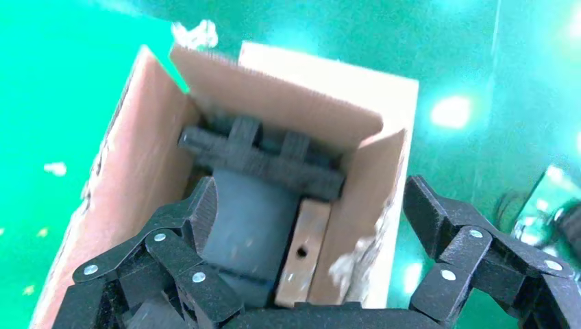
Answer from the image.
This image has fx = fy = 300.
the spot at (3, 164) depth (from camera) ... 17.1 in.
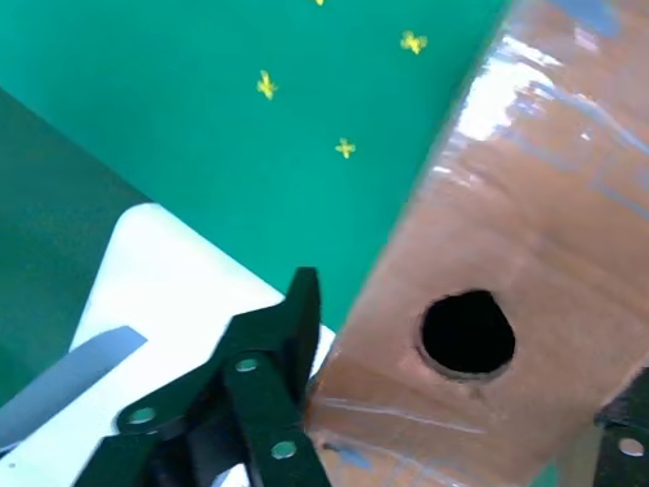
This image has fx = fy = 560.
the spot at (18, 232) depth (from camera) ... 19.9 in.
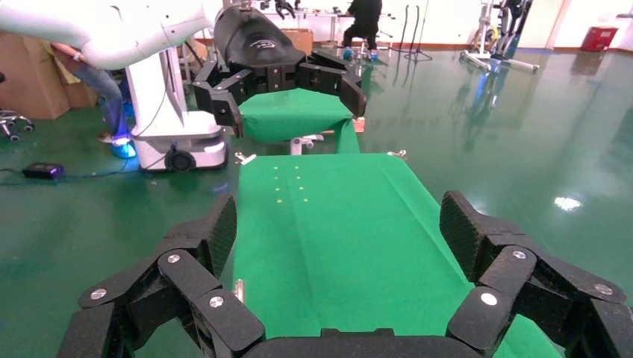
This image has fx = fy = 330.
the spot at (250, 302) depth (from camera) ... 23.8 in.
